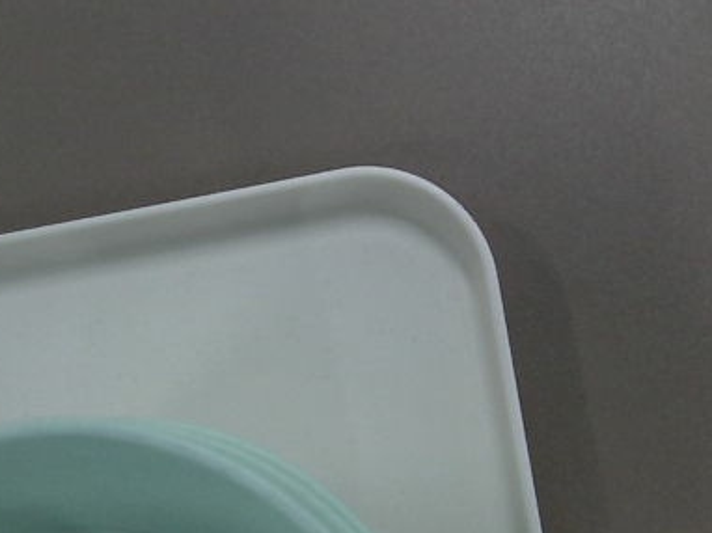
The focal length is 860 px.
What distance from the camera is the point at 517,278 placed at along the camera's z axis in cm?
22.8

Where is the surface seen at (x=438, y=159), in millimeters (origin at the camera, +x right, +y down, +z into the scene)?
(23, -29, 236)

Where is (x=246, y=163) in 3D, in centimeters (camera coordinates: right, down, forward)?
(-3.1, -2.9, 24.4)

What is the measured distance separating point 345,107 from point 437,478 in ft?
0.342

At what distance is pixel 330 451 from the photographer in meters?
0.224

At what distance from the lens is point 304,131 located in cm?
24.3

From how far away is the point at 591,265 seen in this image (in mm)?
226

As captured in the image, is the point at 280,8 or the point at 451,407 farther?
the point at 280,8

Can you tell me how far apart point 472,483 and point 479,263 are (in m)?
0.056

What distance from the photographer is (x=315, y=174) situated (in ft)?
0.761

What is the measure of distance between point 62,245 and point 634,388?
0.159 m

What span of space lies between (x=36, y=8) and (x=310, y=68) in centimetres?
8.7

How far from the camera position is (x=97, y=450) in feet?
0.661

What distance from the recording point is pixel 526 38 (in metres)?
0.238

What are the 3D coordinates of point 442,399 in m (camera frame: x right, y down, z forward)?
(0.023, 0.035, 0.222)

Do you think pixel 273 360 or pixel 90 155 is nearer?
pixel 273 360

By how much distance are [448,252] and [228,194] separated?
61mm

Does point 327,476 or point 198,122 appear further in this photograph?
point 198,122

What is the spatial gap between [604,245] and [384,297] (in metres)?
0.059

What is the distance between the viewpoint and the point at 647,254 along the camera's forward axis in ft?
0.735

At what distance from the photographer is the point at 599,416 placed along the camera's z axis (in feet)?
0.719
